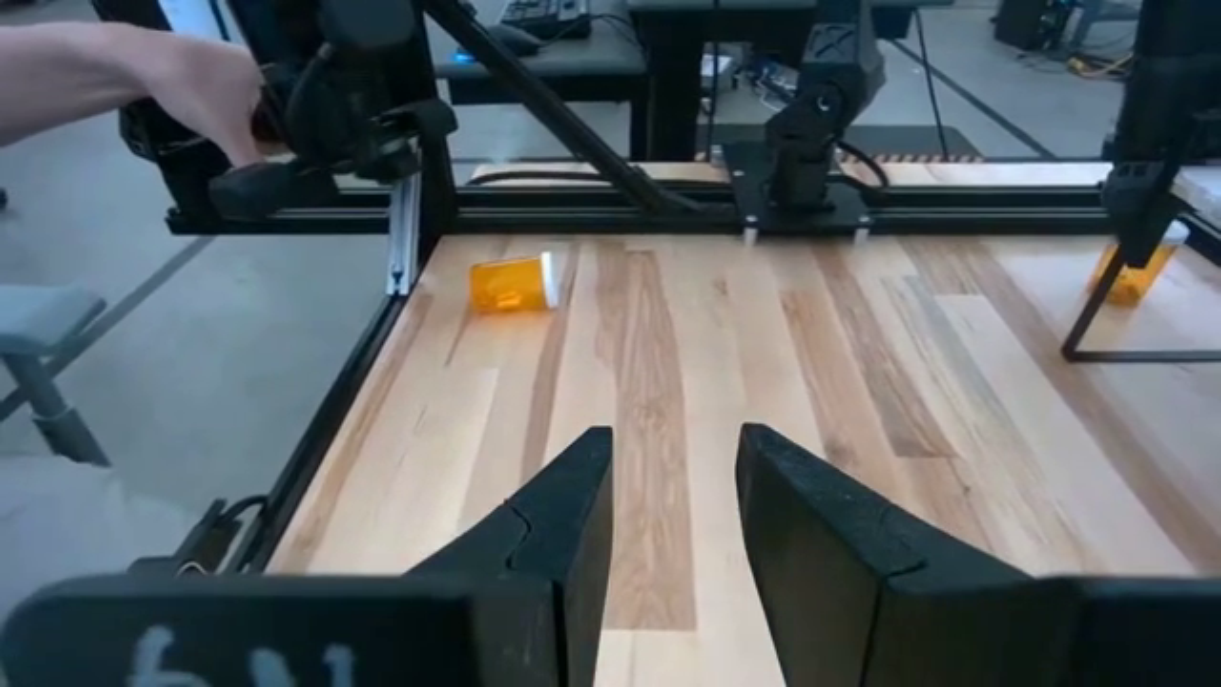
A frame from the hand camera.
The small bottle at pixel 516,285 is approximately 4.0 cm in width.
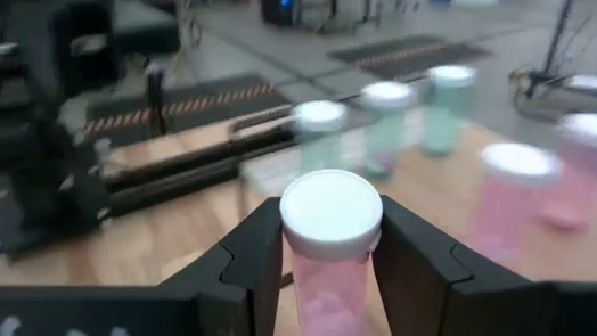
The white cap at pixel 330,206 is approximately 2.5 cm in width.
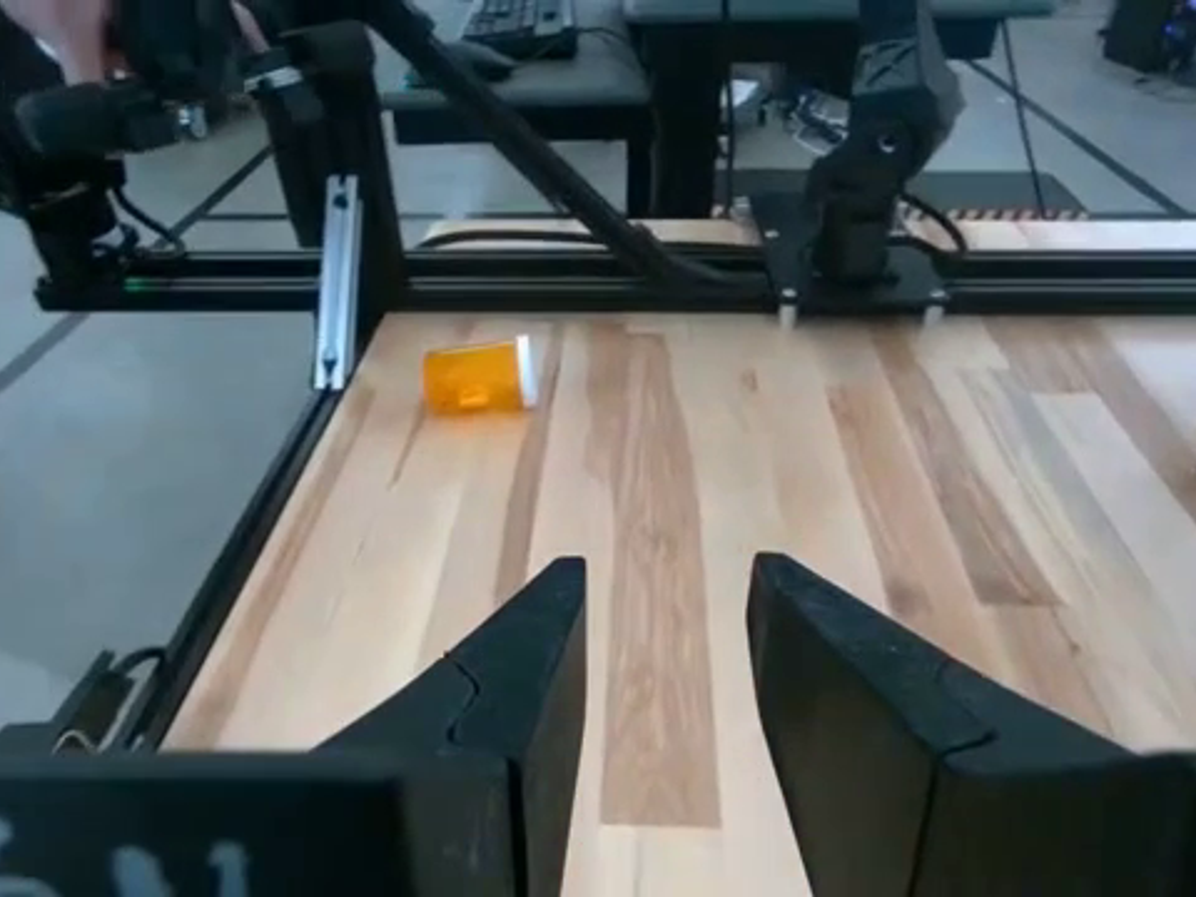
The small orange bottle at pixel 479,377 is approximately 3.9 cm in width.
